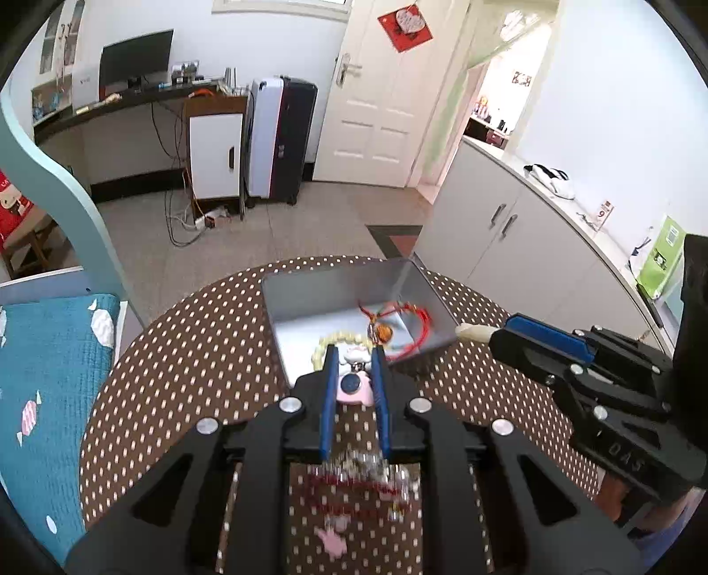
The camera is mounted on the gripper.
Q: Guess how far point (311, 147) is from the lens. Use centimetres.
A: Roughly 186.3 centimetres
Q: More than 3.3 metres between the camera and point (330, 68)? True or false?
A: False
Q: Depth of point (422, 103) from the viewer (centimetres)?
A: Roughly 172.8 centimetres
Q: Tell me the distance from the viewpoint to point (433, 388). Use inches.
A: Roughly 9.7 inches
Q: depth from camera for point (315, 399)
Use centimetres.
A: Roughly 8.6 centimetres
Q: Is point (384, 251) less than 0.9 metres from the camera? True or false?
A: False
